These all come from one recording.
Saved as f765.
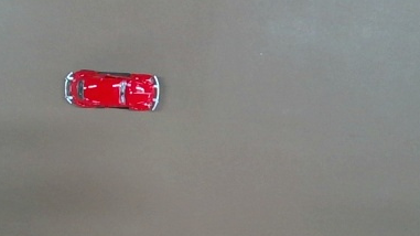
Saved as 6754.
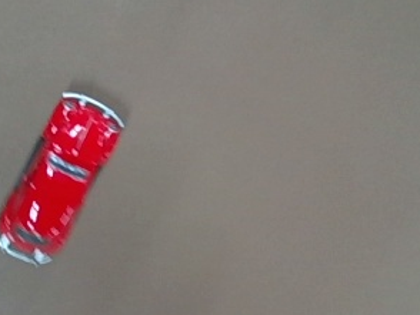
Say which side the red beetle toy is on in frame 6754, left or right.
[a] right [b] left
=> [b]
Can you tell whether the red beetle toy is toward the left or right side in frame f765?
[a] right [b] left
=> [b]
